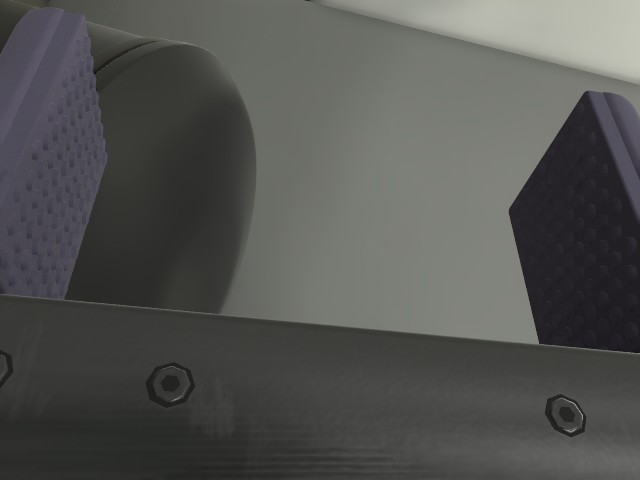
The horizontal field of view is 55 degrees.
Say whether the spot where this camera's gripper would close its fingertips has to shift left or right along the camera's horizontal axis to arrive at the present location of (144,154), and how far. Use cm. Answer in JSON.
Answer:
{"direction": "left", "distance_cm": 7.7}

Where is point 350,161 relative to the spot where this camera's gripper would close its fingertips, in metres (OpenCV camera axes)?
(0.027, -0.051, 0.456)

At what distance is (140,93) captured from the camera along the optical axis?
0.261 meters

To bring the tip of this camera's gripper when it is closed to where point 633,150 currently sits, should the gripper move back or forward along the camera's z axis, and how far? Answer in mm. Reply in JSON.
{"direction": "back", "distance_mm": 19}

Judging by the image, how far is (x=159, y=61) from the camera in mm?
276

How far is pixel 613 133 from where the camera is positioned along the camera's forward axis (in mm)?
113

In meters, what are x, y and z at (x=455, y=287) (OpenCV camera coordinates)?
(0.116, 0.041, 0.521)

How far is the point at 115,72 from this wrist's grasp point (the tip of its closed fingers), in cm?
16.1

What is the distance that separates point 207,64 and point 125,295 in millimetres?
127

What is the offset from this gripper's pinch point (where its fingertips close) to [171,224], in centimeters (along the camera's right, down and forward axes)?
(-7.2, 1.7, 15.6)

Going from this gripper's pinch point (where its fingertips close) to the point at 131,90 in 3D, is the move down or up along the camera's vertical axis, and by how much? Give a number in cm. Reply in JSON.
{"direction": "up", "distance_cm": 3.9}

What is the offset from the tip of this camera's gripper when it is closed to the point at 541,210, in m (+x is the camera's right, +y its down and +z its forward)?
(0.046, 0.018, 0.003)

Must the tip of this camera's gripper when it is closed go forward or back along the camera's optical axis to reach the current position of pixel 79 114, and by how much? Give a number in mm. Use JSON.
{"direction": "back", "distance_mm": 18}

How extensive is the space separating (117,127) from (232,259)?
0.459 feet

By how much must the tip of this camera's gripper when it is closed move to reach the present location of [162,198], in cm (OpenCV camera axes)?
(-7.3, 0.5, 14.7)

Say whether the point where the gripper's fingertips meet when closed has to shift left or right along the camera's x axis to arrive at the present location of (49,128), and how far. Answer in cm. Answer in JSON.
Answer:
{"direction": "left", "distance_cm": 4.5}

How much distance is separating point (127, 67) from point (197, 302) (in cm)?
13.2

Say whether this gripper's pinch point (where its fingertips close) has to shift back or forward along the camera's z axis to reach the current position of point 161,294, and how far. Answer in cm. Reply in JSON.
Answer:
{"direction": "forward", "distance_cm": 16.2}

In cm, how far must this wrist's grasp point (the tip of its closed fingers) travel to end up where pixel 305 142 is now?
47.3

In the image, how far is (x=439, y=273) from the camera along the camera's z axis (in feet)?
1.732
